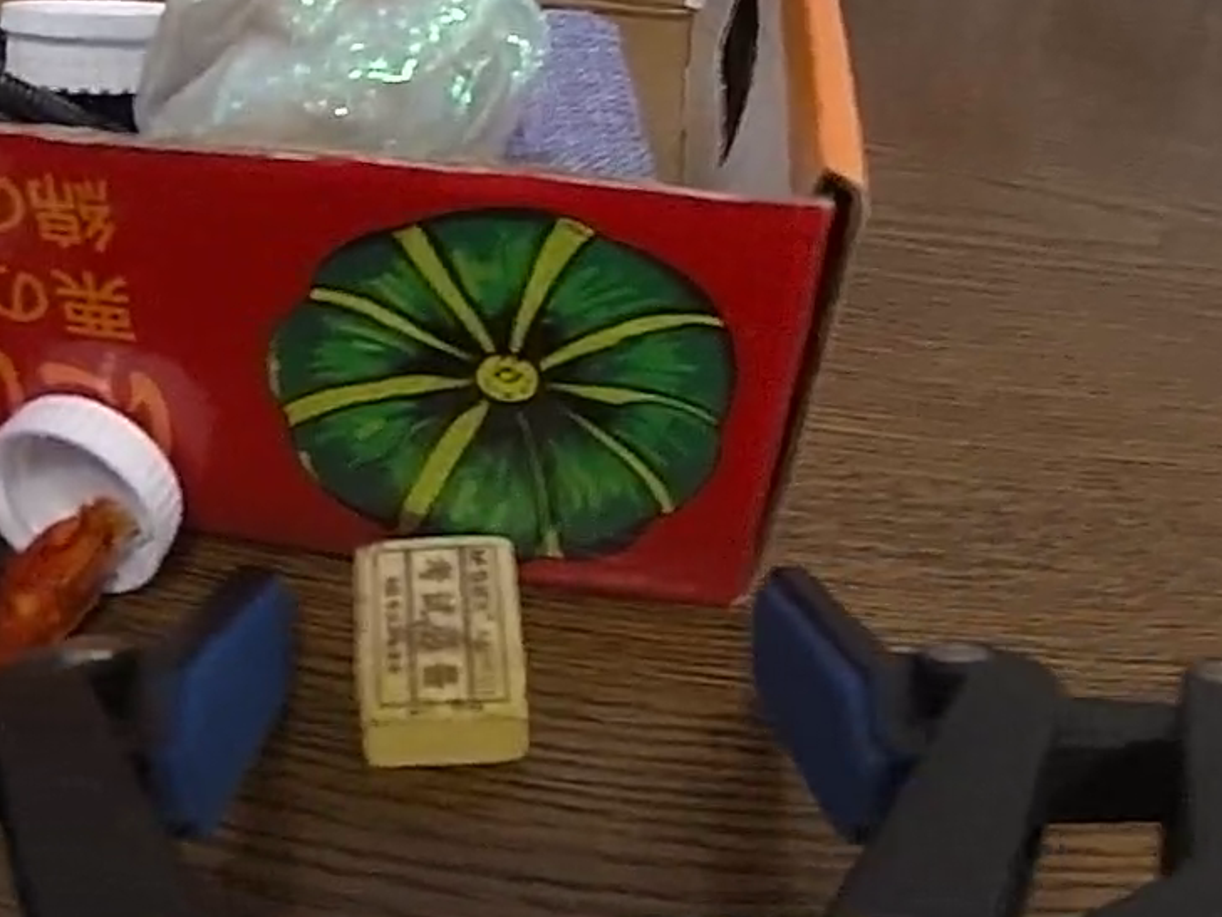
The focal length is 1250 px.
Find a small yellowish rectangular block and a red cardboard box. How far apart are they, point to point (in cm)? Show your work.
Small yellowish rectangular block: pixel (440, 654), depth ≈ 15.5 cm
Red cardboard box: pixel (54, 332), depth ≈ 16.1 cm
Offset across the image ≈ 6.7 cm
Depth offset = 16.1 − 15.5 = 0.6 cm
Total distance = √(offset across the image² + depth offset²) = √(6.7² + 0.6²) = 6.7 cm
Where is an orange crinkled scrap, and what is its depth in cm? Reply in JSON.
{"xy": [47, 580], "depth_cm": 15.9}
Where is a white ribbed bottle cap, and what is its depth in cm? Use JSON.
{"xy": [79, 475], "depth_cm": 16.7}
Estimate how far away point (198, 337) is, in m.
0.158
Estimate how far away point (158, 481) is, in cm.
16.5
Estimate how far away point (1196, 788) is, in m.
0.070
